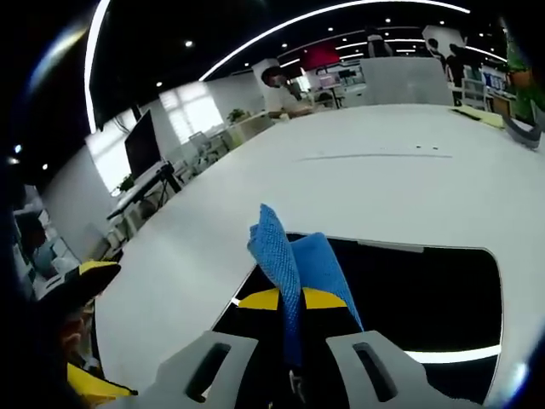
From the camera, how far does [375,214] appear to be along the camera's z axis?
0.17 meters

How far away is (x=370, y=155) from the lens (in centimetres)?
27.9

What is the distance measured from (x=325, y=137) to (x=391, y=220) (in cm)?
34.3

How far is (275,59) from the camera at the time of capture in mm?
4615

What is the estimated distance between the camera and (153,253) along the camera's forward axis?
10.97 inches

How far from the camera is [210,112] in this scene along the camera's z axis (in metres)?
4.17

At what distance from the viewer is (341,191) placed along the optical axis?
227 millimetres

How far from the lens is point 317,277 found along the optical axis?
11.6 cm

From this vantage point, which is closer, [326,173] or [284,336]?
[284,336]

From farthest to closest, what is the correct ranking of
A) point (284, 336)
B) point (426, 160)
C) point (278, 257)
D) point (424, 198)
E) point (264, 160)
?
1. point (264, 160)
2. point (426, 160)
3. point (424, 198)
4. point (278, 257)
5. point (284, 336)

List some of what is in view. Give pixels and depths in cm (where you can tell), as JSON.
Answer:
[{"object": "mirror", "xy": [443, 298]}, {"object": "cloth", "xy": [289, 256], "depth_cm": 11.3}]

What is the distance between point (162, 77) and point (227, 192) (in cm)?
465.4

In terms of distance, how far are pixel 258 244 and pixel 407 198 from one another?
0.17 meters

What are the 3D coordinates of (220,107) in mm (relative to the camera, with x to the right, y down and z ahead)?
(-1767, -2922, 4357)

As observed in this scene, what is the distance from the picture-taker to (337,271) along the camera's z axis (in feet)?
0.39

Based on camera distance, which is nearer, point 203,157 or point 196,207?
point 196,207

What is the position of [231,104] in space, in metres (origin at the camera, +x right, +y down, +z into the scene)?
(-1.535, -3.145, 4.566)

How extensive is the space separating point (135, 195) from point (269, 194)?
1.570ft
